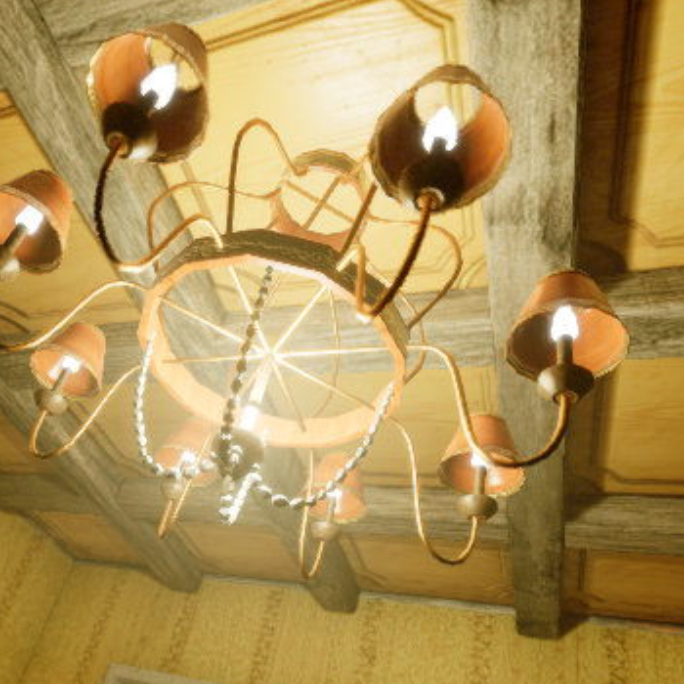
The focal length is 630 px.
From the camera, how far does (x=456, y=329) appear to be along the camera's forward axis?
150cm

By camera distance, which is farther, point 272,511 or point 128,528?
point 128,528

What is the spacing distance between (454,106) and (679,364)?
83 centimetres

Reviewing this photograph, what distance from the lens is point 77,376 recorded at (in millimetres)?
1302

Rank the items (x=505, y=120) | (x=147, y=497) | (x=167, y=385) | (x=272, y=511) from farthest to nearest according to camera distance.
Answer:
(x=147, y=497)
(x=272, y=511)
(x=167, y=385)
(x=505, y=120)

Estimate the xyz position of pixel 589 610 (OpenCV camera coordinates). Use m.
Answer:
(0.98, 1.10, 2.59)

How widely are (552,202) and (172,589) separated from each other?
2696mm

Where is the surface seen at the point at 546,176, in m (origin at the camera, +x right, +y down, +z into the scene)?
(0.33, -0.27, 1.21)

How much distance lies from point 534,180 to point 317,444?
597 millimetres

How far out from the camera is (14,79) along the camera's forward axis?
121 centimetres

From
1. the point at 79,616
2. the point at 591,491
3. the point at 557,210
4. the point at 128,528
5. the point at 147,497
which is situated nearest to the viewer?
the point at 557,210

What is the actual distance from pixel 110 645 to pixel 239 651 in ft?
2.42

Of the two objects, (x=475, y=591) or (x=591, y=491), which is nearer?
(x=591, y=491)

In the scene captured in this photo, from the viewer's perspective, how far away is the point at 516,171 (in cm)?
121

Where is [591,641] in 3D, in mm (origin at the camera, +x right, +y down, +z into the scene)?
(980, 1210, 2536)

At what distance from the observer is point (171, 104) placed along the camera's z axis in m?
0.89

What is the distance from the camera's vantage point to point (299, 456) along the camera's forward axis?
7.14 ft

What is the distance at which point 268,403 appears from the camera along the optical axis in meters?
1.99

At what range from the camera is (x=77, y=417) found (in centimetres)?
226

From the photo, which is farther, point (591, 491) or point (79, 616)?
point (79, 616)

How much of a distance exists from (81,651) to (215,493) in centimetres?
145

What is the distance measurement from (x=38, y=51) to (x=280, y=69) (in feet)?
1.47

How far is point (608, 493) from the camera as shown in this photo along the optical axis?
2.02 m
